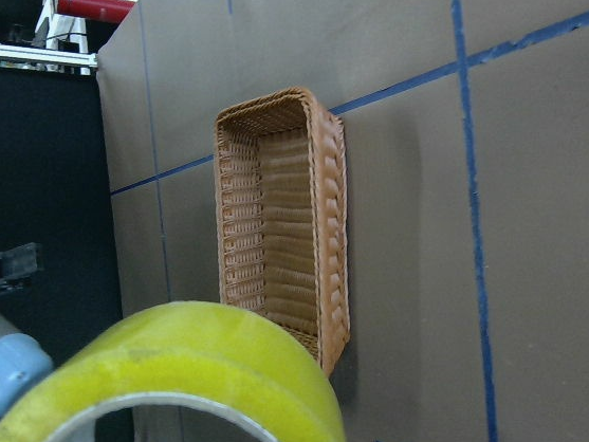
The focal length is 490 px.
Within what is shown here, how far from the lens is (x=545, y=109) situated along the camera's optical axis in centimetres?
38.6

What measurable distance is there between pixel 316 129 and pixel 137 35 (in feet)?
2.63

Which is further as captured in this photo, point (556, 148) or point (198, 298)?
point (198, 298)

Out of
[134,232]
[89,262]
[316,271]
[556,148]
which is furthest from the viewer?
[89,262]

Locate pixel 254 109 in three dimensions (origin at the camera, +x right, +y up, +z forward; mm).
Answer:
(-51, 140, 617)

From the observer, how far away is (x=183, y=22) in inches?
36.30

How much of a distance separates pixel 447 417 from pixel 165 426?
35.44 inches

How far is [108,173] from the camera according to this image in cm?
144.4

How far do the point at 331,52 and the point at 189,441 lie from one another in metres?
0.88

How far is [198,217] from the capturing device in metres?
0.94

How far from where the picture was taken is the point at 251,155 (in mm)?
723

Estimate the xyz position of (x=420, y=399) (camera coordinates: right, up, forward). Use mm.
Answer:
(132, -187, 511)

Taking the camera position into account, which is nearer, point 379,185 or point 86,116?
point 379,185

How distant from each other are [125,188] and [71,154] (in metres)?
0.23

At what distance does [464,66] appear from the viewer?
1.448 ft

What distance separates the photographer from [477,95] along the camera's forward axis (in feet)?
1.42

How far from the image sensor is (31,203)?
134.2 cm

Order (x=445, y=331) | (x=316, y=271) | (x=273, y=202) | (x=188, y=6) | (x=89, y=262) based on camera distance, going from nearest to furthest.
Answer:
(x=445, y=331), (x=316, y=271), (x=273, y=202), (x=188, y=6), (x=89, y=262)

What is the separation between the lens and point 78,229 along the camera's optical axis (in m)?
1.40

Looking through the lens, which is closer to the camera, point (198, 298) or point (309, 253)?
point (309, 253)

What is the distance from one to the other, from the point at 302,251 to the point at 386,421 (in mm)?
232

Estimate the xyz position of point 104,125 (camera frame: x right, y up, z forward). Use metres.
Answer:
(-0.560, 0.282, 1.437)

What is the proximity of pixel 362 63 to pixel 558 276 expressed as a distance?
11.84 inches
